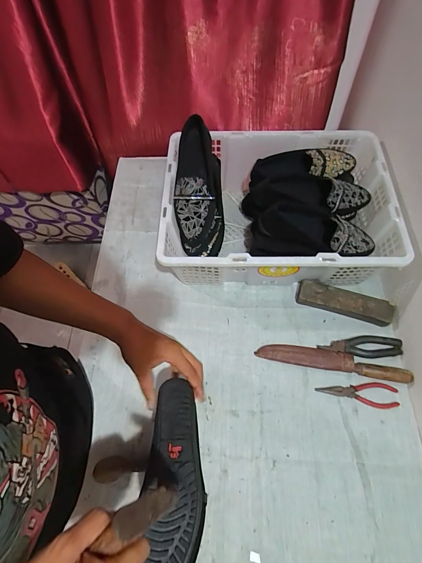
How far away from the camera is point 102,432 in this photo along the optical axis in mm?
564

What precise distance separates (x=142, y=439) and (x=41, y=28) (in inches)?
44.01

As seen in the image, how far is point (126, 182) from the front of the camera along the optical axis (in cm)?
85.0

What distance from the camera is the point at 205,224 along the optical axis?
598 millimetres

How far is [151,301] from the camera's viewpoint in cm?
68.3

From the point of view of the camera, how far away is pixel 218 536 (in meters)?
0.498

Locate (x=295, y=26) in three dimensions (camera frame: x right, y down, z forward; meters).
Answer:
(0.217, -0.649, 0.738)

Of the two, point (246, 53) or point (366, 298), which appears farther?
point (246, 53)

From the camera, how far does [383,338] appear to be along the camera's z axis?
624 millimetres

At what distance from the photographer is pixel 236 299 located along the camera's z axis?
2.245ft

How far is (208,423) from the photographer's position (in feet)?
1.872

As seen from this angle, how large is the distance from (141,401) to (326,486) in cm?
37.7

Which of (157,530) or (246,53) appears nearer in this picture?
(157,530)

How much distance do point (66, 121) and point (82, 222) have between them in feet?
1.461

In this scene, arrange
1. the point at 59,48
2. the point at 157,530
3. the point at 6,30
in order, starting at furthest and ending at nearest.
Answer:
the point at 59,48 > the point at 6,30 > the point at 157,530

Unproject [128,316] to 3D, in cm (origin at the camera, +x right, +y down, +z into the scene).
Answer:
(-13.7, 5.8, 48.0)

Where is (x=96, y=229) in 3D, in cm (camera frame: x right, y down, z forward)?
(-55.0, -25.1, 139.0)

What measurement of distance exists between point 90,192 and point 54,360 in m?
0.830

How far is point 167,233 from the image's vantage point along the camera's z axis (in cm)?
59.2

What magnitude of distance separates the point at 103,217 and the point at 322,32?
99.5 centimetres

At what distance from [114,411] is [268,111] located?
0.889 m

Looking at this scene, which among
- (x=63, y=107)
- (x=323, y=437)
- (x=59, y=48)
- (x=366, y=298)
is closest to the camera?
(x=323, y=437)
